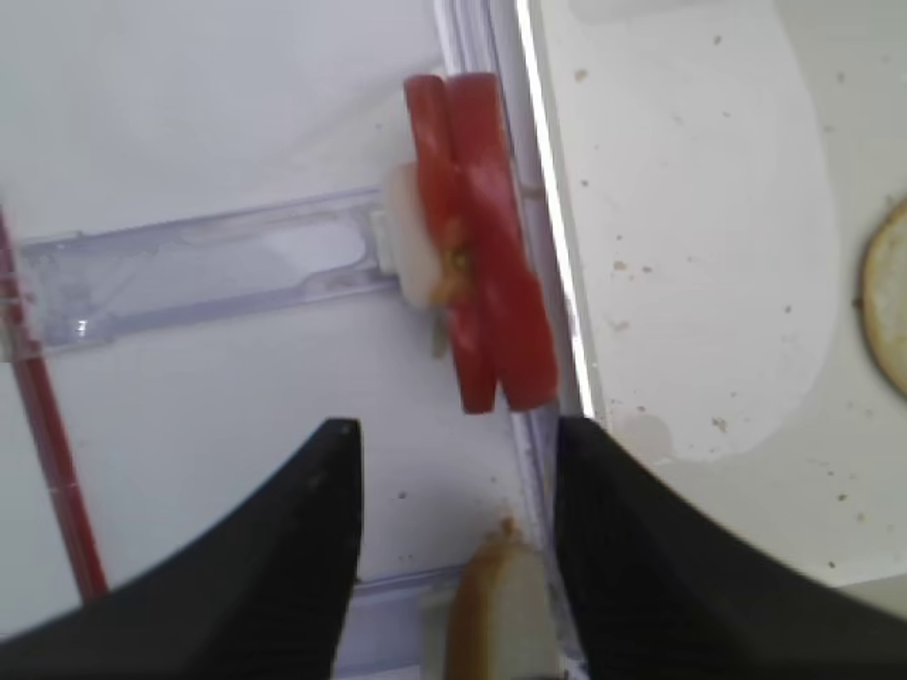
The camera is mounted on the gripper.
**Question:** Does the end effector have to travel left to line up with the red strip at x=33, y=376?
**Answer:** yes

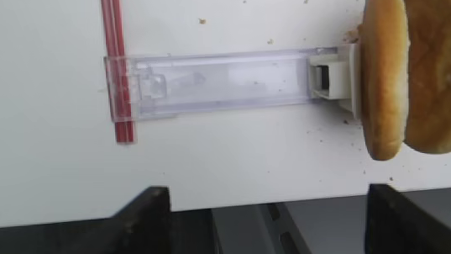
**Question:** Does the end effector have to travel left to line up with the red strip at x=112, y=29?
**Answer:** yes

